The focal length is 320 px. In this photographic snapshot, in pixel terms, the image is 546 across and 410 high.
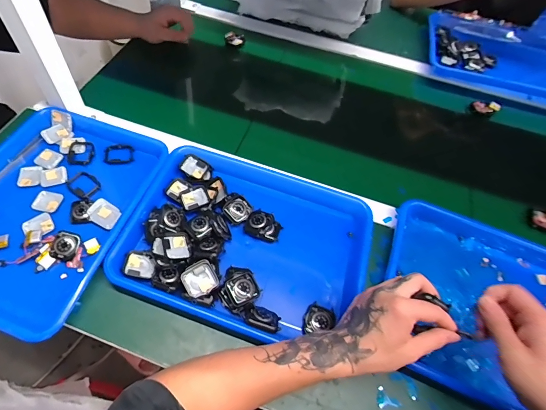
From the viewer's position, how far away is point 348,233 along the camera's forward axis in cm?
50.4

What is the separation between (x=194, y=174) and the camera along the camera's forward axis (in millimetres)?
506

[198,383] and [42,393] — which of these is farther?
[42,393]

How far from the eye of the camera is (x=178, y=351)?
395 millimetres

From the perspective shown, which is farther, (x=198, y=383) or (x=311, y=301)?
(x=311, y=301)

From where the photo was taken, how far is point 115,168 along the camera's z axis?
1.612 ft

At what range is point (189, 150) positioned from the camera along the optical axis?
510 mm

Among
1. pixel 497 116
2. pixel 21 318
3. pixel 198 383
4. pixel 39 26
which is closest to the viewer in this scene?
pixel 198 383

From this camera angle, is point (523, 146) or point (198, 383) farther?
point (523, 146)

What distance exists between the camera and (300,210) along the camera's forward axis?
50.5 centimetres

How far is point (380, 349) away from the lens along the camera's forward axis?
1.082 feet

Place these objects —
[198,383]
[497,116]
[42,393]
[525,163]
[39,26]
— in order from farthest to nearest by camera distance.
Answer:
[525,163] → [497,116] → [42,393] → [39,26] → [198,383]

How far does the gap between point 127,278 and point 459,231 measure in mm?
496

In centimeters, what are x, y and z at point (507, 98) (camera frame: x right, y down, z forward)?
(50.1, -23.0, 75.8)

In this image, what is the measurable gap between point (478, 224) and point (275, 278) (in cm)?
31.9

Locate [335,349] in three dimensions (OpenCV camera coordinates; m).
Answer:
(0.062, 0.148, 0.336)

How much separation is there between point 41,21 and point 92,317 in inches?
16.32

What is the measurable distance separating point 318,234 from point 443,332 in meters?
0.20

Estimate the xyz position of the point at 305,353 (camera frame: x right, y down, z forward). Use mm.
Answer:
(32, 152, 335)

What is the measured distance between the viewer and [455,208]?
622mm

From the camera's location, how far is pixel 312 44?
80.5 centimetres

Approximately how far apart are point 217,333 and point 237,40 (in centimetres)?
62.8

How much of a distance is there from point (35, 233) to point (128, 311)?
0.558ft
